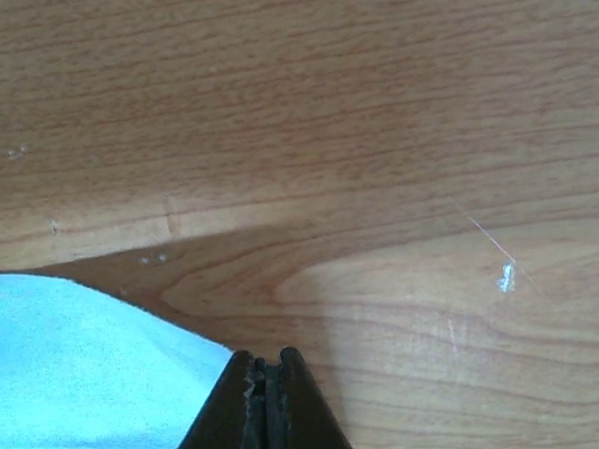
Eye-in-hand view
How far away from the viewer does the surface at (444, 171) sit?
10.9 centimetres.
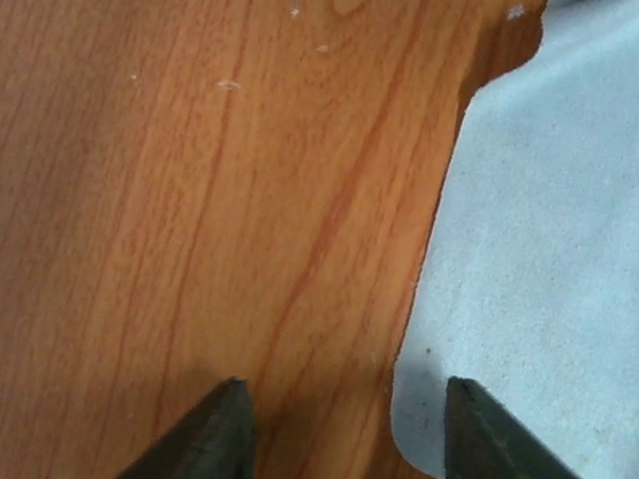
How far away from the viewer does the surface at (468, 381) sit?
9.0 centimetres.
